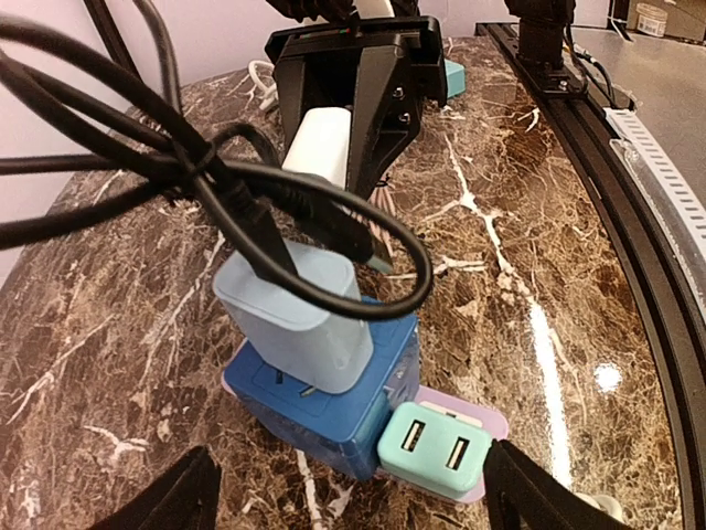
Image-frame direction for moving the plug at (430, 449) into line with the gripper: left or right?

left

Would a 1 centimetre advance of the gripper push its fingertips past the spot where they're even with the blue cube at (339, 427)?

no

